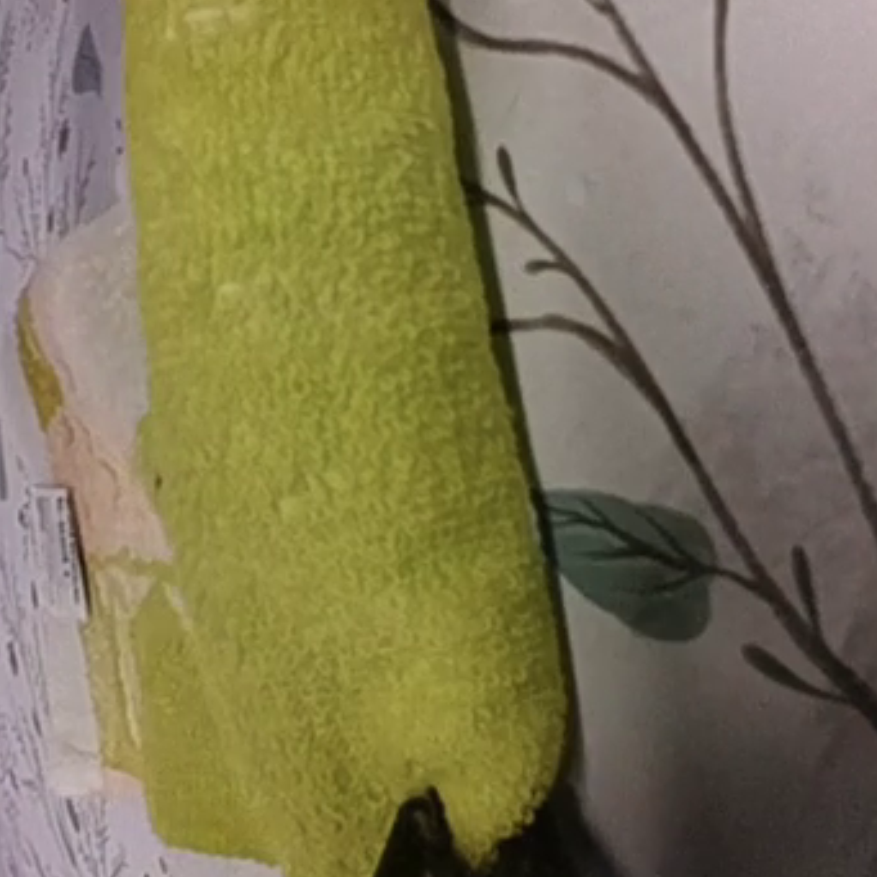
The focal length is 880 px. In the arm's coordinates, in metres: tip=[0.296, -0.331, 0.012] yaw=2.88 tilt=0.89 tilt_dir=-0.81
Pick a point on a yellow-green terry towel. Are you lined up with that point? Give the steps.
Yellow-green terry towel: at (345, 646)
Where the gripper would land if lowered vertically: (477, 833)
Offset right in the picture: about 0.001 m
Offset up in the picture: about 0.028 m
Picture right, in the arm's axes = (cos(yaw), sin(yaw)) = (cos(2.88), sin(2.88)) = (-0.966, 0.259)
Picture up, in the arm's axes = (-sin(yaw), cos(yaw)) = (-0.259, -0.966)
Move = offset right * picture right + offset up * picture up = 0.001 * (-0.966, 0.259) + 0.028 * (-0.259, -0.966) = (-0.008, -0.027) m
Goal = tip + move = (0.296, -0.331) + (-0.008, -0.027) = (0.288, -0.358) m
Length of the move = sqrt((-0.008)^2 + (-0.027)^2) = 0.028 m
Lined up (within 0.02 m)? 0.028 >= 0.02, so no
